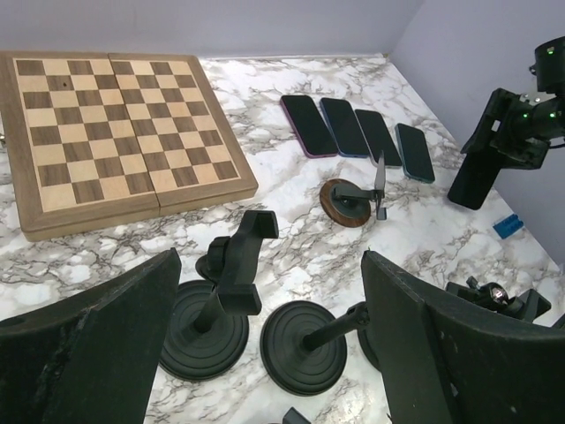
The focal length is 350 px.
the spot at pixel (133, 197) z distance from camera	0.42 meters
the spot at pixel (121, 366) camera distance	0.10 meters
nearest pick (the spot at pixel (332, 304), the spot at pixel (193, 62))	the spot at pixel (332, 304)
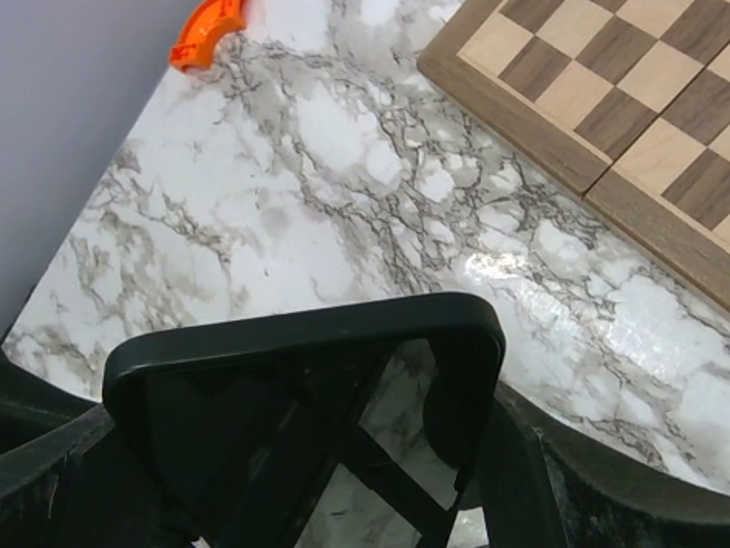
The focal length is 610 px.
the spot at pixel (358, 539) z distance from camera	0.16 meters
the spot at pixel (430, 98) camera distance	0.41 meters
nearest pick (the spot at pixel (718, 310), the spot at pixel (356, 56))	the spot at pixel (718, 310)
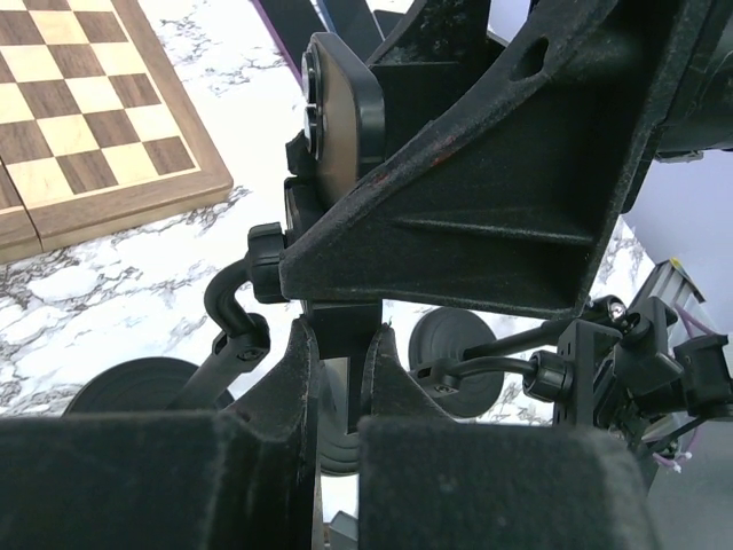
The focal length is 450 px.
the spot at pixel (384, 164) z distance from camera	0.11 meters
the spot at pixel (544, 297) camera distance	0.12 meters
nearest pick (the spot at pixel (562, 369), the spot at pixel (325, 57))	the spot at pixel (325, 57)
